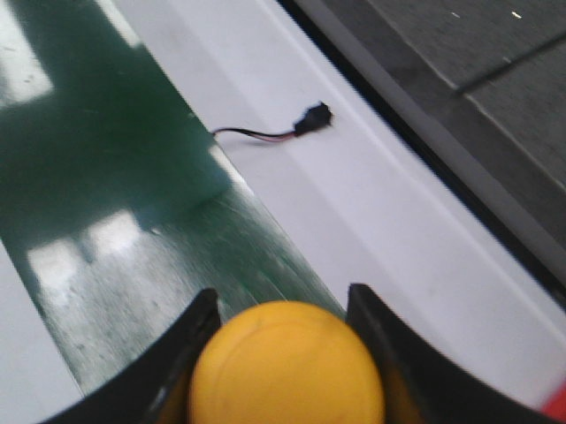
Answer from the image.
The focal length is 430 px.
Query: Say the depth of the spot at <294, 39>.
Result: 46.2 centimeters
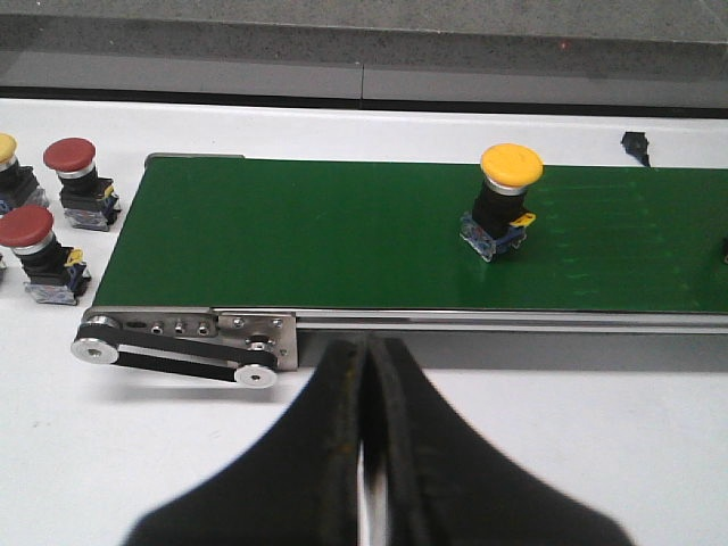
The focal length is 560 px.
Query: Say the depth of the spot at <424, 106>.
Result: 62.5 centimeters
